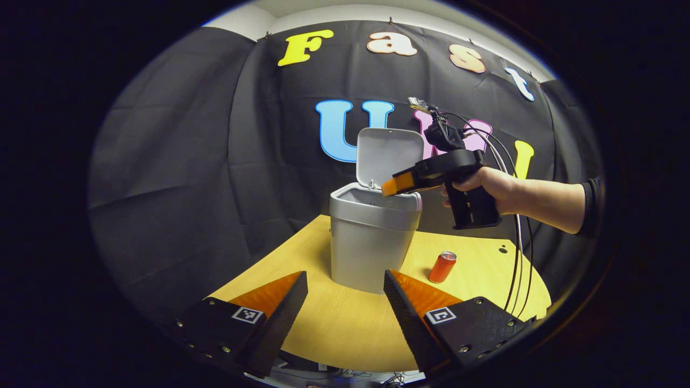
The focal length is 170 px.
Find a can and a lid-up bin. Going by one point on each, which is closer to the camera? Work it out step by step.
Can: at (444, 264), depth ≈ 43.2 cm
Lid-up bin: at (374, 221), depth ≈ 34.3 cm
Depths: 34.3 < 43.2
Answer: lid-up bin
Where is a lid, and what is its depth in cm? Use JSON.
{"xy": [389, 147], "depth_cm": 46.4}
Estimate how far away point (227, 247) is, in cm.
74.8
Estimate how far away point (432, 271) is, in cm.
47.3
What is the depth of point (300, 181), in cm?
83.3
